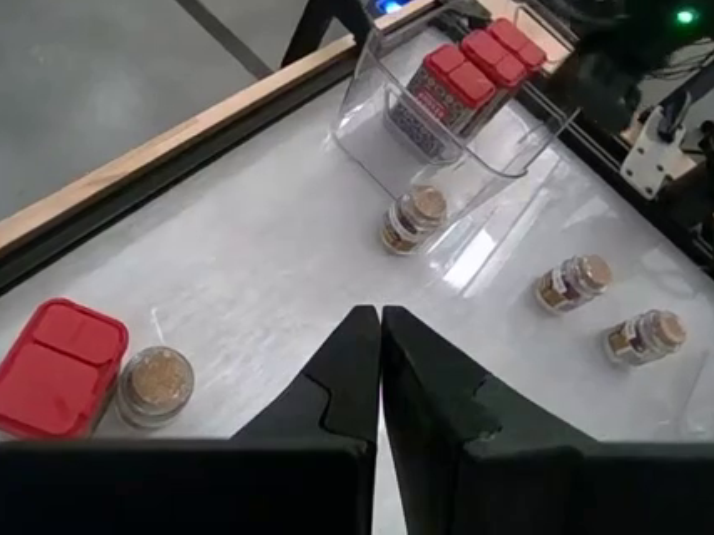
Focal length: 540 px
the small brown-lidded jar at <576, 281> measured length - 2.6 inches
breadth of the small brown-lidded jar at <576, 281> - 1.6 inches
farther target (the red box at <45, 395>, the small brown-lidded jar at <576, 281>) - the small brown-lidded jar
